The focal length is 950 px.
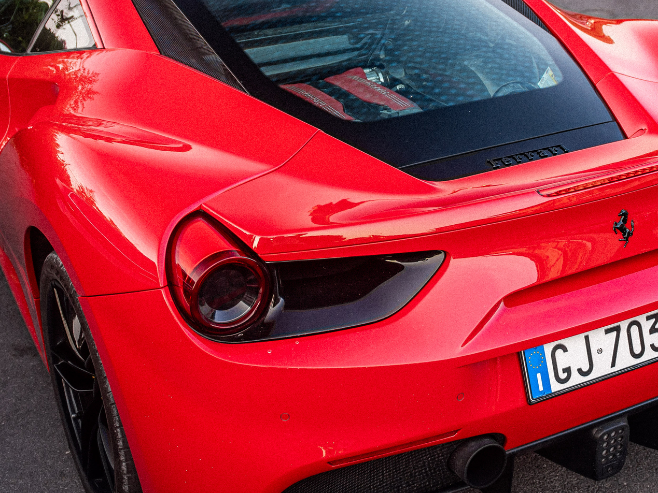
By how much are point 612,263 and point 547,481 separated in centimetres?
84

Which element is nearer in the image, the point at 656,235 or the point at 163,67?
the point at 656,235

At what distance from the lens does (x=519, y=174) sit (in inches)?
76.1

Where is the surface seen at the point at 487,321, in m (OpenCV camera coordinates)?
(0.31, 0.15, 1.85)

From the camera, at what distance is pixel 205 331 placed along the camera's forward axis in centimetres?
182

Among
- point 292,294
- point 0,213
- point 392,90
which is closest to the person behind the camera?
point 292,294

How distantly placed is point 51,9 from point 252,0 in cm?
75

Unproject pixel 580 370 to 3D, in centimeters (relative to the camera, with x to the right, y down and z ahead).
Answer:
(52, 25, 195)

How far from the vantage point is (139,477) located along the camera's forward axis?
7.01 feet

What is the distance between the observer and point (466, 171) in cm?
198

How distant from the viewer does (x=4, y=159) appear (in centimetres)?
274

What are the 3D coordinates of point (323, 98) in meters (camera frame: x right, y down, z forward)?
(-0.01, -0.35, 2.26)

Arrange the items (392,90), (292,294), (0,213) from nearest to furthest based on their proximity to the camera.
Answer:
(292,294), (392,90), (0,213)

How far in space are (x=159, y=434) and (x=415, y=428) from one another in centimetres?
53

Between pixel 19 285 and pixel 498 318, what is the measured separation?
165cm

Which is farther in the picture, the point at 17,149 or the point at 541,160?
the point at 17,149

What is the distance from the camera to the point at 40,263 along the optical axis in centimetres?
261

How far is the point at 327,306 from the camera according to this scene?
184 centimetres

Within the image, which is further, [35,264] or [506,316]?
[35,264]

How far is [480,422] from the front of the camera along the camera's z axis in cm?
189

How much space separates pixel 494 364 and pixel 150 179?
81 cm

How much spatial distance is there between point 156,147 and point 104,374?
515 millimetres

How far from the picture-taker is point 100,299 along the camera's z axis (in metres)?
2.04
